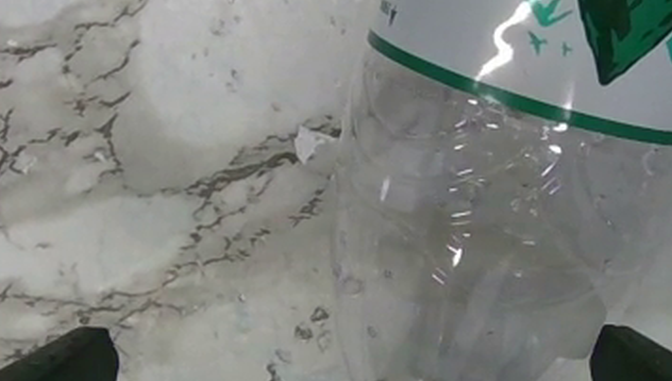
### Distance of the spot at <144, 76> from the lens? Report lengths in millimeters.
206 millimeters

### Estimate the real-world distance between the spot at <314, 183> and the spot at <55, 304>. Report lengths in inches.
3.4 inches

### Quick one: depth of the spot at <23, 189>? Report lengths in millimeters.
224 millimeters

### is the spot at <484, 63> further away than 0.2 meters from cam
no

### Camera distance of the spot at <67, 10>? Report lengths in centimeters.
20.7 centimeters

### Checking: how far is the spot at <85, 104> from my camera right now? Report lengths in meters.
0.213 meters

